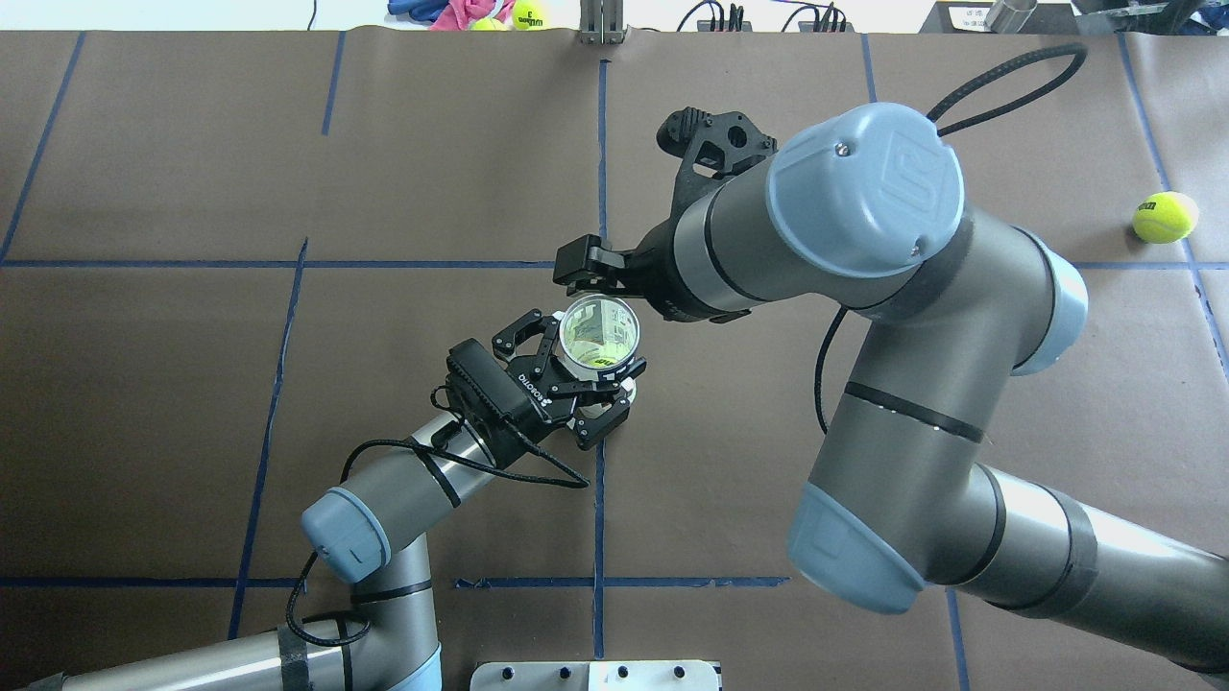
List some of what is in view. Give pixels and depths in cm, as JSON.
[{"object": "steel cup", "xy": [1004, 16], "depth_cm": 107.8}, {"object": "pink and blue cloth pile", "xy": [442, 14], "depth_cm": 116.0}]
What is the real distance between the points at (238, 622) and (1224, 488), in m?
1.15
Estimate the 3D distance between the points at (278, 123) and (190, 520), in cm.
56.1
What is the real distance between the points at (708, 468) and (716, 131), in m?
0.46
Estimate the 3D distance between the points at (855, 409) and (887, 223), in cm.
11.6
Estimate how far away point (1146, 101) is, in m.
1.00
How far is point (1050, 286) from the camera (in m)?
0.35
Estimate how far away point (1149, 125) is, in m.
0.98
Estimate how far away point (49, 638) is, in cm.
72.9
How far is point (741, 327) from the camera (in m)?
0.87
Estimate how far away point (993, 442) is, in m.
0.82
